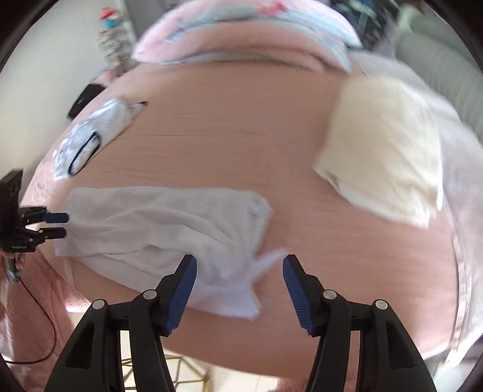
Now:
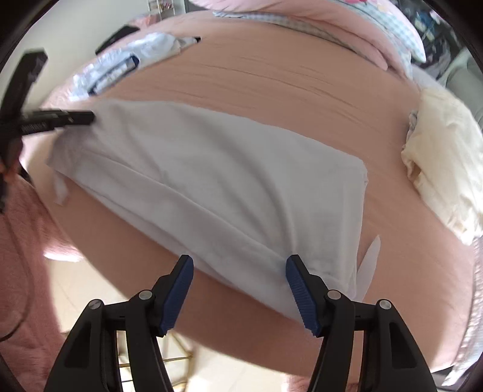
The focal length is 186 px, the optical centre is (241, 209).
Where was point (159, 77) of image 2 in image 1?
[116, 155]
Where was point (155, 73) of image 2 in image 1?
[113, 150]
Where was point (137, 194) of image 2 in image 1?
[114, 256]
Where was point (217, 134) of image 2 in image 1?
[150, 205]
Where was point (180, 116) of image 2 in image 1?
[130, 194]
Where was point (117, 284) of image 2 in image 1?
hidden
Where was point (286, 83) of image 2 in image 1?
[204, 133]
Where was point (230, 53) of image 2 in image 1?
[165, 114]
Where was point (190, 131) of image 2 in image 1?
[136, 207]
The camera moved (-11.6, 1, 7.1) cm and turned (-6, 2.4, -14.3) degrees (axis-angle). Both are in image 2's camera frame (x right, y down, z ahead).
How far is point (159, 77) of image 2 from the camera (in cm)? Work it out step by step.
Same point in image 1: (116, 155)
Lens distortion: too large to triangulate
Depth by eye ≈ 26.3 cm
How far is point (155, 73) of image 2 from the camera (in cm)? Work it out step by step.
Same point in image 1: (113, 150)
Lens distortion: too large to triangulate
Depth by eye ≈ 27.4 cm
